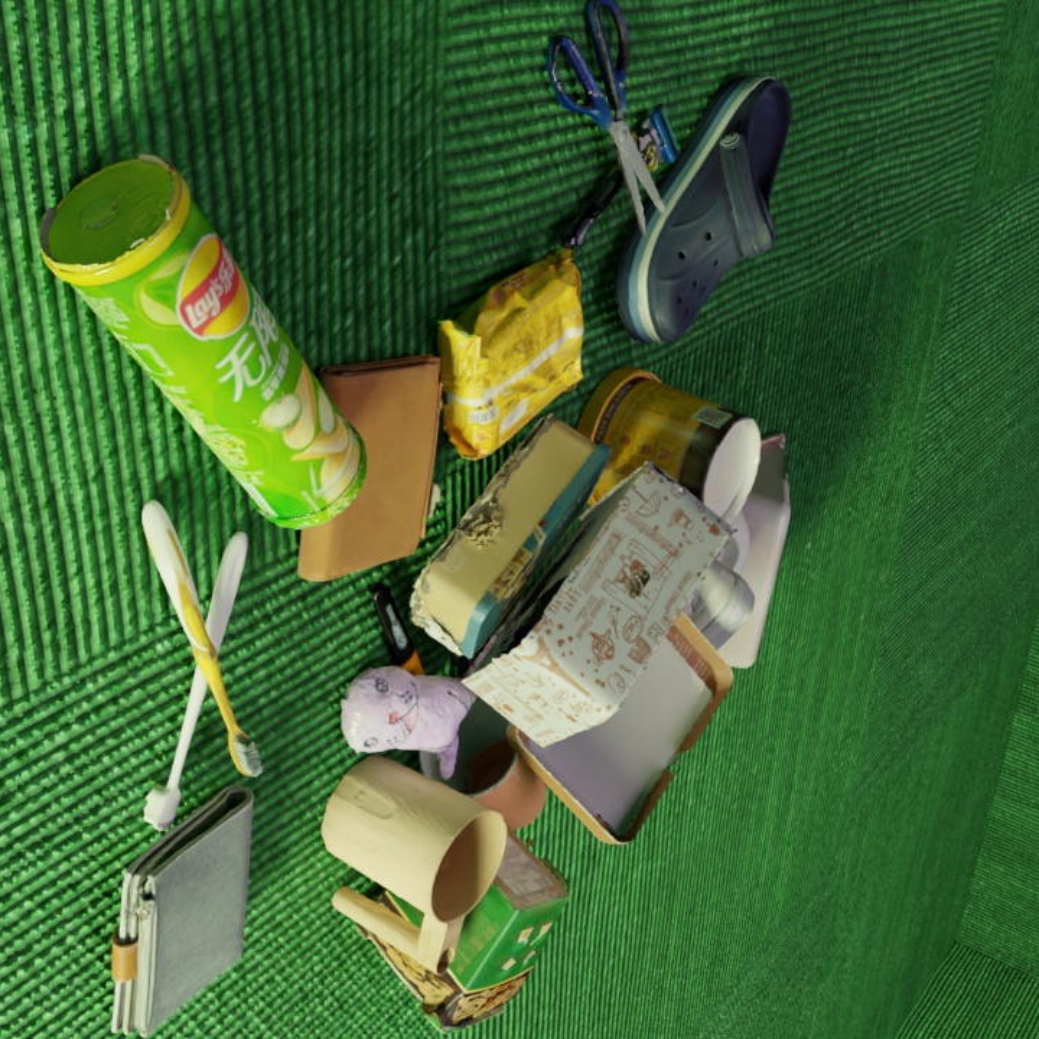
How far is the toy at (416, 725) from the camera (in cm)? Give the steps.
Edge pixels: (342, 700), (458, 732)
True size across the line of sight ≈ 8.4 cm
Size in the image = √((458 - 342)² + (732 - 700)²) = 120 px
Focal length ≈ 1320 px
Distance from the camera = focal length · true size / size in the image = 1320 · 8.4 / 120 = 92.4 cm
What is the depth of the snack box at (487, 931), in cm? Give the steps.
Edge pixels: (402, 982), (551, 864)
True size across the line of sight ≈ 14.2 cm
Size in the image = √((551 - 402)² + (982 - 864)²) = 190 px
Distance from the camera = focal length · true size / size in the image = 1320 · 14.2 / 190 = 98.7 cm
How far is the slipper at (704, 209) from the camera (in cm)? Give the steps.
Edge pixels: (785, 85), (643, 341)
True size across the line of sight ≈ 22.9 cm
Size in the image = √((785 - 643)² + (341 - 85)²) = 293 px
Distance from the camera = focal length · true size / size in the image = 1320 · 22.9 / 293 = 103.2 cm
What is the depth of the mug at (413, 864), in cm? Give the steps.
Edge pixels: (325, 807), (485, 894)
True size across the line of sight ≈ 12.8 cm
Size in the image = √((485 - 325)² + (894 - 807)²) = 182 px
Distance from the camera = focal length · true size / size in the image = 1320 · 12.8 / 182 = 92.8 cm
